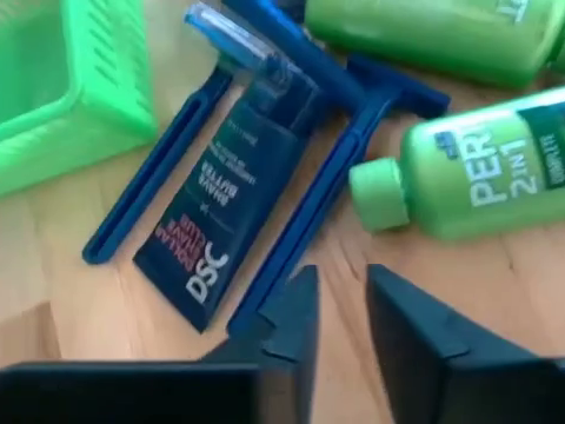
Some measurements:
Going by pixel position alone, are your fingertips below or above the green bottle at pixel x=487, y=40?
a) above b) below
b) below
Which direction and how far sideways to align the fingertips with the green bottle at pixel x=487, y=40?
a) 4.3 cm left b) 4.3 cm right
b) 4.3 cm right
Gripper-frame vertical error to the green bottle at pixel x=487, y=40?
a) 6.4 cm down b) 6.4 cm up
b) 6.4 cm up
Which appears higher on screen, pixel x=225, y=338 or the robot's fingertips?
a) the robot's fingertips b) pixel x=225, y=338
a) the robot's fingertips
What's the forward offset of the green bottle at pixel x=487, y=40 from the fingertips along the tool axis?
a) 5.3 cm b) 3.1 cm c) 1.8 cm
b) 3.1 cm
